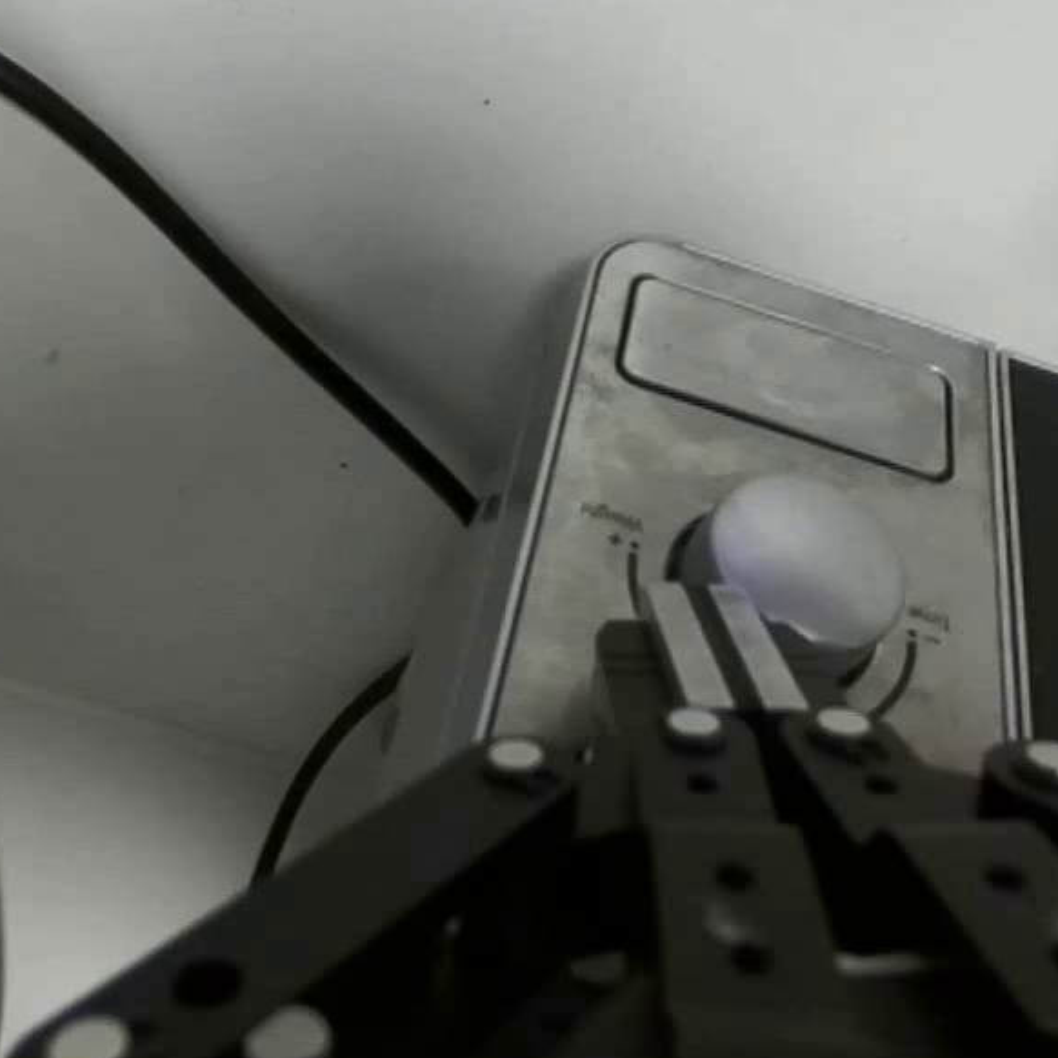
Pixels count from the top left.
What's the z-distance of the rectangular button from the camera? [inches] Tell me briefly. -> 8.5 inches from the camera.
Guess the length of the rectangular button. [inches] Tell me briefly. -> close to 2.4 inches
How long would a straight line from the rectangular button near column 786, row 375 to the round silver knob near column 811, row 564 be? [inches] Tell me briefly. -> Around 1.9 inches.
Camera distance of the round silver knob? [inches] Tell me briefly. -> It's about 7.0 inches away.
